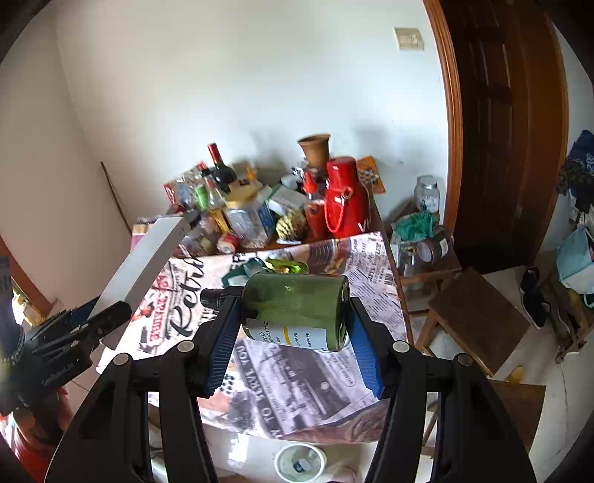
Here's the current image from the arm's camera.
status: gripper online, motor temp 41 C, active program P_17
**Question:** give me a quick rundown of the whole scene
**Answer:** A gripper is holding a bottle above a table covered with a printed cloth. Bottles, jars and other clutter are crowded at the back of the table against a pale wall. Wooden stools and a dark wooden door are on the right.

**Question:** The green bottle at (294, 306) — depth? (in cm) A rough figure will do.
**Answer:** Around 10 centimetres.

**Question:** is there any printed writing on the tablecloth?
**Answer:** Yes, there is.

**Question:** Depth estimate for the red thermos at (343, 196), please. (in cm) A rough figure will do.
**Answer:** Approximately 44 centimetres.

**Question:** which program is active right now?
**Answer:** Program P_17.

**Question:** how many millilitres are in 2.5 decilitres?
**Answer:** 2.5 decilitres is 250 millilitres.

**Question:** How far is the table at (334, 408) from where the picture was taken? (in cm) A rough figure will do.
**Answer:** Close to 27 centimetres.

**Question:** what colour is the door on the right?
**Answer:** The door is dark brown.

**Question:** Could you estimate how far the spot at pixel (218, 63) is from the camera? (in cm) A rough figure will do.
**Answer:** Somewhere near 56 centimetres.

